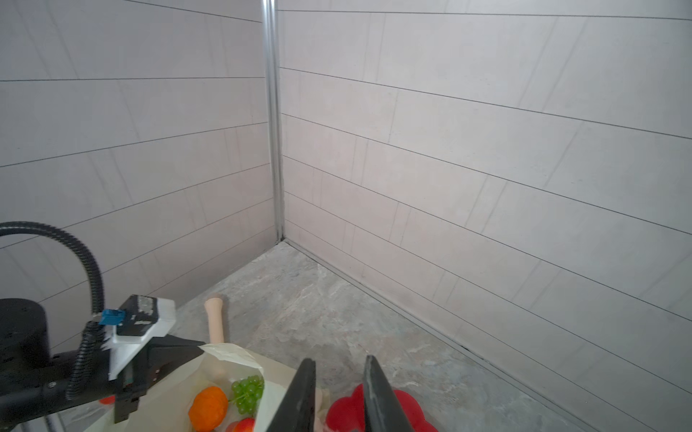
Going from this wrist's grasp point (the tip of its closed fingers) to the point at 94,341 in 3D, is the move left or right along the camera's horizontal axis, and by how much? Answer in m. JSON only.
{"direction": "left", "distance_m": 0.247}

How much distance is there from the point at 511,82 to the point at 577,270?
1.180ft

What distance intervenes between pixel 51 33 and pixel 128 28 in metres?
0.115

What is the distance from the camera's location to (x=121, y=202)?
1.857 ft

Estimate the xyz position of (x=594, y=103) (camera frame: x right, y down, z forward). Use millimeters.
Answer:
(401, -179, 379)

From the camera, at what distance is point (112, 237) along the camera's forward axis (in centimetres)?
57.6

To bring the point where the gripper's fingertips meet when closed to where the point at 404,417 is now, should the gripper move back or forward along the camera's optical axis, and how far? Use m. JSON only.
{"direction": "back", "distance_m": 0.031}

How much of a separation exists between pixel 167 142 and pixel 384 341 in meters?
0.746

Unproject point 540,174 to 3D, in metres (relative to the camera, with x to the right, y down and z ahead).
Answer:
(0.377, -0.091, 0.450)

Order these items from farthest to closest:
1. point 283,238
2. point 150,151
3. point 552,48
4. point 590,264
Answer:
point 283,238 → point 150,151 → point 590,264 → point 552,48

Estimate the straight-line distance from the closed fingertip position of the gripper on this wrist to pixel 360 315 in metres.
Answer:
0.687

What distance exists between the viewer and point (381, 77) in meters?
0.550

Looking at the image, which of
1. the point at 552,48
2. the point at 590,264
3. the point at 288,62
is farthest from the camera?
the point at 288,62

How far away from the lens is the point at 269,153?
33.33 inches

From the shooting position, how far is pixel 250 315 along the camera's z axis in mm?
720

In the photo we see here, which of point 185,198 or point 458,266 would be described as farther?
point 185,198

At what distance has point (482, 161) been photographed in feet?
1.627

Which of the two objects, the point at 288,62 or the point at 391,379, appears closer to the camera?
the point at 391,379

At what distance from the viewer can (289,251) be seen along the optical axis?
0.946 meters

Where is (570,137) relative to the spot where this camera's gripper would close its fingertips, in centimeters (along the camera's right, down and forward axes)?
(39.3, -19.1, 31.3)

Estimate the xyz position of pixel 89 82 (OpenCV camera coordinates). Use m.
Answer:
(-0.467, -0.255, 0.458)

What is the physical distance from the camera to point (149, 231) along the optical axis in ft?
2.087

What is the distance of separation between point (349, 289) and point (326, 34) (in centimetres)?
67.9

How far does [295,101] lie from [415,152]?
386mm

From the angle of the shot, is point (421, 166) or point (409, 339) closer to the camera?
point (421, 166)

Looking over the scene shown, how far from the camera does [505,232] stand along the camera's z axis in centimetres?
52.5

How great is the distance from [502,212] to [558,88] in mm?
217
